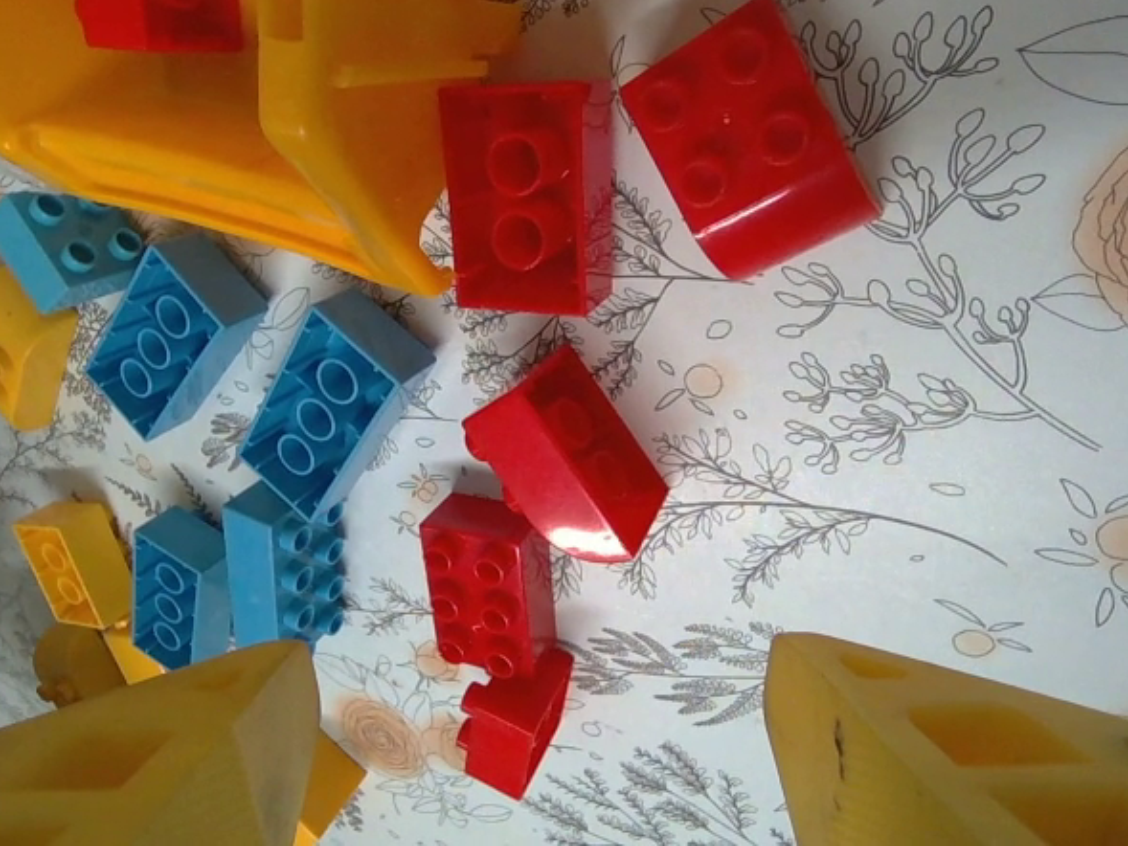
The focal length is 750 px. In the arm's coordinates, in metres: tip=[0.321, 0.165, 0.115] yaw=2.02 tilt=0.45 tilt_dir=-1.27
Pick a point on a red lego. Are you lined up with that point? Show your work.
Red lego: pixel (742, 136)
Where the gripper would land: (721, 390)
Offset right in the picture ≈ 0.004 m
Offset up in the picture ≈ 0.059 m
Picture right, in the arm's axes = (cos(yaw), sin(yaw)) = (cos(2.02), sin(2.02)) = (-0.434, 0.901)
Picture up, in the arm's axes = (-sin(yaw), cos(yaw)) = (-0.901, -0.434)
Move = offset right × picture right + offset up × picture up = 0.004 × (-0.434, 0.901) + 0.059 × (-0.901, -0.434) = (-0.055, -0.022) m
New position = tip + move = (0.321, 0.165) + (-0.055, -0.022) = (0.266, 0.143) m
Distance to move = √((-0.055)² + (-0.022)²) = 0.059 m
Lined up (within 0.02 m)? 0.059 ≥ 0.02, so no
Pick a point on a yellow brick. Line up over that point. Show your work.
Yellow brick: pixel (69, 544)
Where the gripper would land: (721, 390)
Offset right in the picture ≈ -0.240 m
Offset up in the picture ≈ -0.093 m
Picture right, in the arm's axes = (cos(yaw), sin(yaw)) = (cos(2.02), sin(2.02)) = (-0.434, 0.901)
Picture up, in the arm's axes = (-sin(yaw), cos(yaw)) = (-0.901, -0.434)
Move = offset right × picture right + offset up × picture up = -0.240 × (-0.434, 0.901) + (-0.093) × (-0.901, -0.434) = (0.188, -0.176) m
New position = tip + move = (0.321, 0.165) + (0.188, -0.176) = (0.509, -0.011) m
Distance to move = √(0.188² + (-0.176)²) = 0.258 m
Lined up to begin with (within 0.02 m)? 0.258 ≥ 0.02, so no
